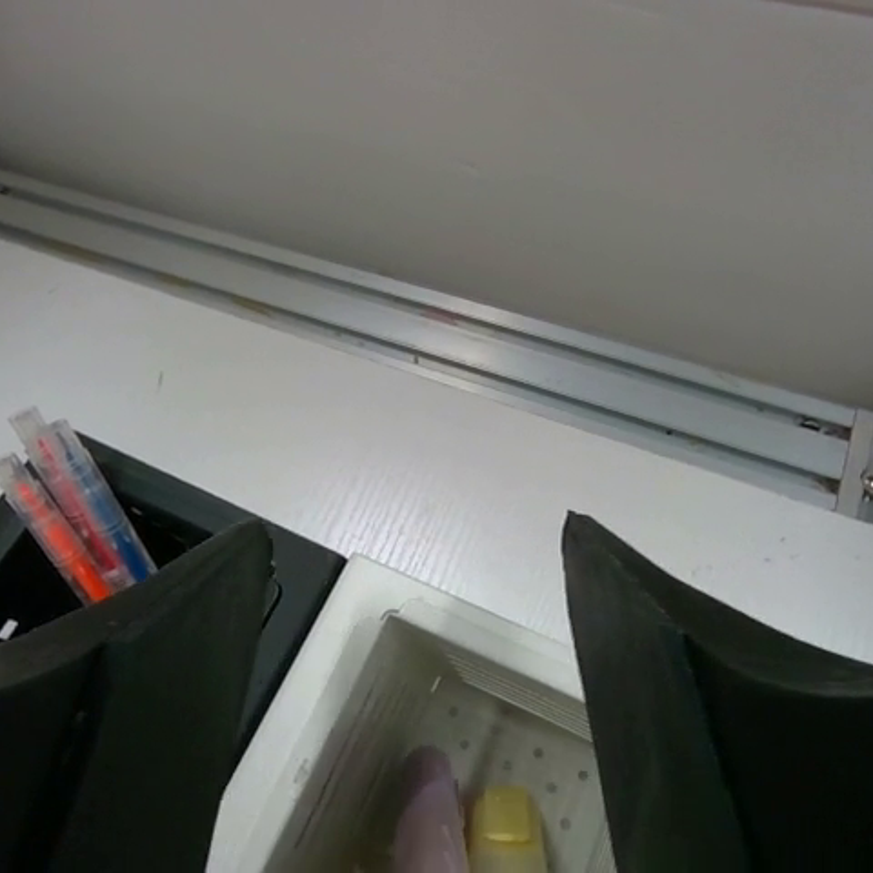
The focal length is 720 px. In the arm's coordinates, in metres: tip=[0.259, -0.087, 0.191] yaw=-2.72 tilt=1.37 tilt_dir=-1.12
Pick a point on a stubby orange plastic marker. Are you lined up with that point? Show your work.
Stubby orange plastic marker: at (26, 495)
Spot straight below the gripper: (444, 593)
Gap right in the image ≈ -0.116 m
Gap up in the image ≈ 0.029 m
Image right, in the arm's axes = (cos(yaw), sin(yaw)) = (cos(-2.72), sin(-2.72)) = (-0.912, -0.409)
Image up, in the arm's axes = (-sin(yaw), cos(yaw)) = (0.409, -0.912)
Move = gap right × image right + gap up × image up = -0.116 × (-0.912, -0.409) + 0.029 × (0.409, -0.912) = (0.118, 0.021) m
New position = tip + move = (0.259, -0.087) + (0.118, 0.021) = (0.377, -0.066) m
Distance to move = √(0.118² + 0.021²) = 0.120 m
Lined up (within 0.02 m)? 0.120 ≥ 0.02, so no
